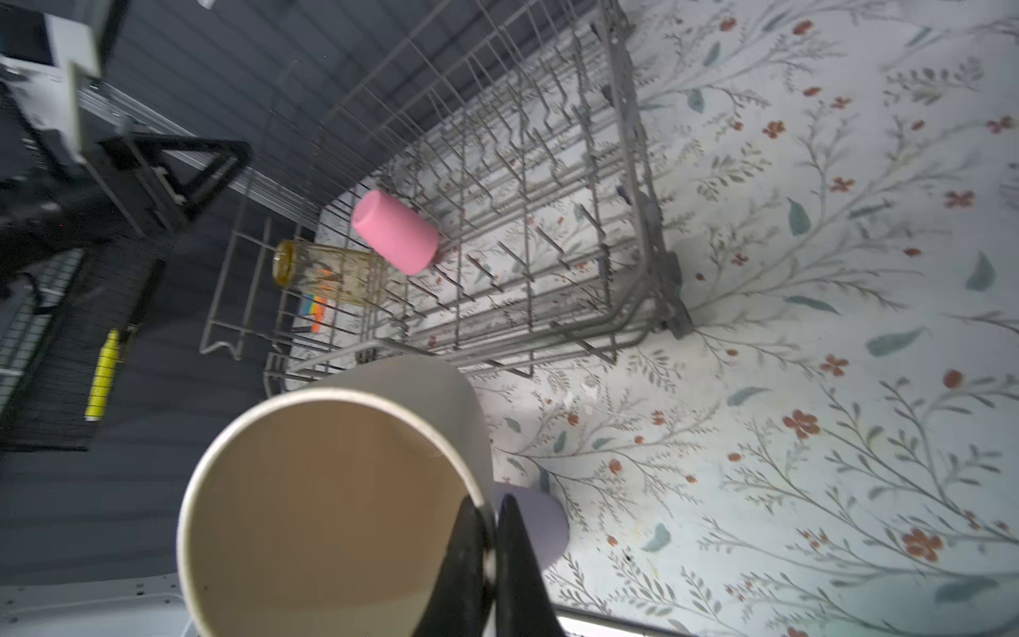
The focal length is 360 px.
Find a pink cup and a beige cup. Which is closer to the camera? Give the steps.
Pink cup: pixel (394, 231), depth ~ 47.5 cm
Beige cup: pixel (309, 545), depth ~ 11.4 cm
Depths: 11.4 < 47.5
Closer: beige cup
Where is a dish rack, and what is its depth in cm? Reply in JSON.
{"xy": [511, 147], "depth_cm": 55.7}
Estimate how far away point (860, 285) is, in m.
0.26
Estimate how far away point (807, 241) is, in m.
0.29
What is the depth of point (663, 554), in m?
0.29
